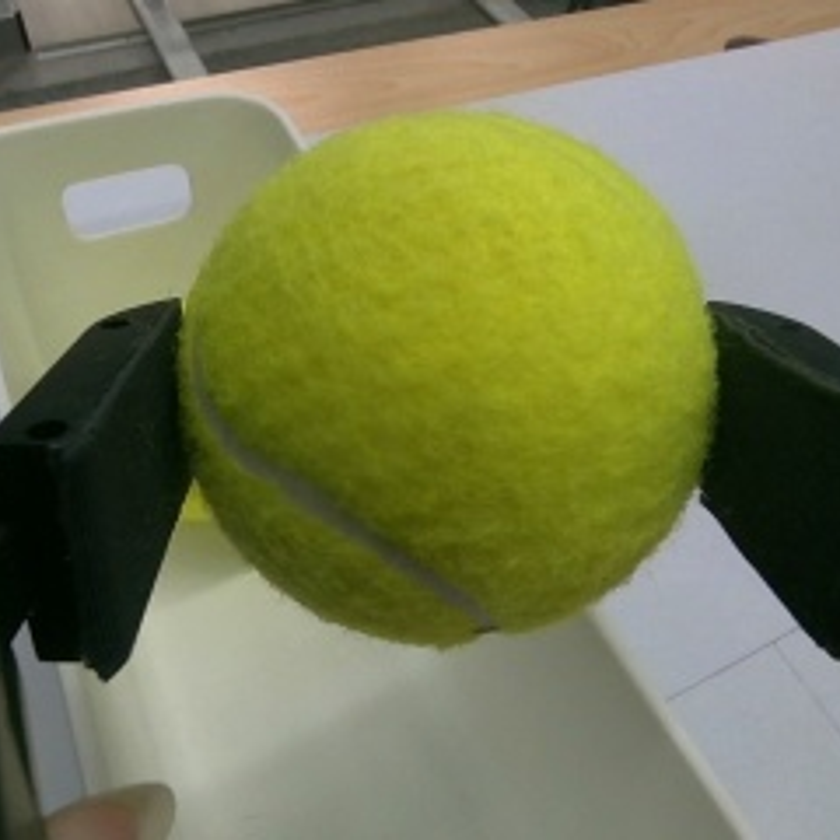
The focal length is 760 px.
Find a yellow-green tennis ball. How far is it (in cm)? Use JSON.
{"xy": [449, 358], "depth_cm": 6.5}
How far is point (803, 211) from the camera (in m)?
0.381
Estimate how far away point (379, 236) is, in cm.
6.7
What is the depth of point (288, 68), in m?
0.456
